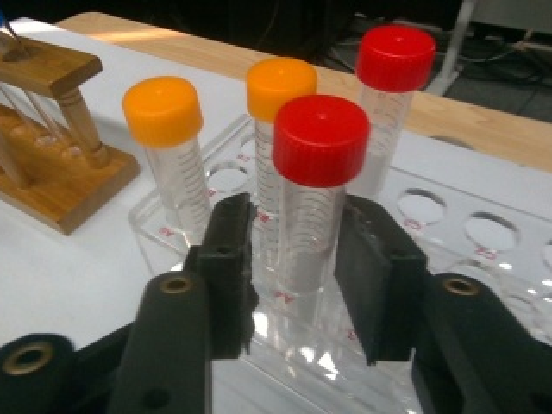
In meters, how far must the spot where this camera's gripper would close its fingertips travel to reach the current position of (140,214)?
0.062

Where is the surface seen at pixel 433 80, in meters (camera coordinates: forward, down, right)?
(1.497, -0.498, 0.618)

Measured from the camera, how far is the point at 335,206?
77 millimetres

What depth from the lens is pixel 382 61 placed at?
0.105m

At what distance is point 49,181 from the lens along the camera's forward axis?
23.6 cm

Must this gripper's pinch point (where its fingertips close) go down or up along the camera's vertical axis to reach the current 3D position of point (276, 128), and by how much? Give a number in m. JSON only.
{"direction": "up", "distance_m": 0.020}

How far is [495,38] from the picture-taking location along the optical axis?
1.757 m

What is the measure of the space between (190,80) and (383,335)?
0.332 meters

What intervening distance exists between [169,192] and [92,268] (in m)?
0.118

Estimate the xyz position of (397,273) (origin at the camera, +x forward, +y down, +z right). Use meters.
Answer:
(0.072, 0.013, 0.023)

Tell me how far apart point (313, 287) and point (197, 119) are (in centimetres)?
5.6

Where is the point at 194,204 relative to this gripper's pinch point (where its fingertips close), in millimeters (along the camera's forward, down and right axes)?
(12, -7, -31)

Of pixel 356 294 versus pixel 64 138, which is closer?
pixel 356 294

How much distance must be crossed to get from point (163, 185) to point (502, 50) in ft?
6.542

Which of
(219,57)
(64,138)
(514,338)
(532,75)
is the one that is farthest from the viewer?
(532,75)

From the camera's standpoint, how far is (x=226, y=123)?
11.95 inches

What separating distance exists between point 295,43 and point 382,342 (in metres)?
1.614

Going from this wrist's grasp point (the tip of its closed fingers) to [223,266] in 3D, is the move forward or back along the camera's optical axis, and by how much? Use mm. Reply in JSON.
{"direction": "back", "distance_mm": 42}

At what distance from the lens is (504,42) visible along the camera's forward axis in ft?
5.720

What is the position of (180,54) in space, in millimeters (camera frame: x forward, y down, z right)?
(441, -182, -115)

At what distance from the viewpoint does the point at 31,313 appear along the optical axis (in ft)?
0.616

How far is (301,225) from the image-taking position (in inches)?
3.19

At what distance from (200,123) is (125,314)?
0.125 metres

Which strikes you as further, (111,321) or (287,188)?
(111,321)

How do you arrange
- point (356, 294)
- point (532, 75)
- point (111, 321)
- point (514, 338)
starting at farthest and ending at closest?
point (532, 75) → point (111, 321) → point (356, 294) → point (514, 338)

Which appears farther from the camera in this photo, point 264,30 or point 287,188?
point 264,30

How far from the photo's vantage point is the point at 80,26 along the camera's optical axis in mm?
509
